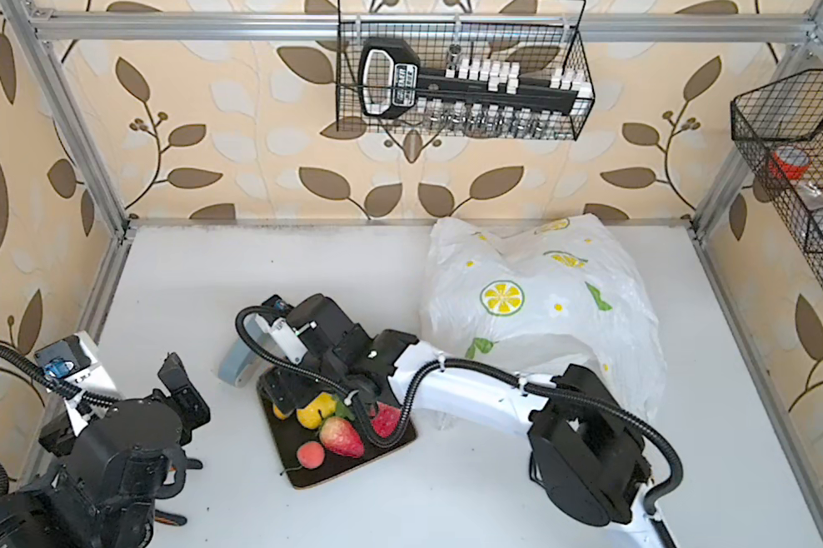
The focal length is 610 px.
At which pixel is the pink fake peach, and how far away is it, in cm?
(311, 454), 88.4 cm
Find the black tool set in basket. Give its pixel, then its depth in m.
(392, 84), 0.861 m
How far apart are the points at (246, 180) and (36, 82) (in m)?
0.379
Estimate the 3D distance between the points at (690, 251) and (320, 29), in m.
0.811
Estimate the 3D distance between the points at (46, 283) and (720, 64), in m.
1.161
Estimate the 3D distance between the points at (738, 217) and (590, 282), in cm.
44.7
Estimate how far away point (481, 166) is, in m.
1.161
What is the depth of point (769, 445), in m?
0.954
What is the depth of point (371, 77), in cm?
87.0
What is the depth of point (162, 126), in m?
1.094
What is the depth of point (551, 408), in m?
0.566
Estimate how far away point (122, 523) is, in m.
0.453
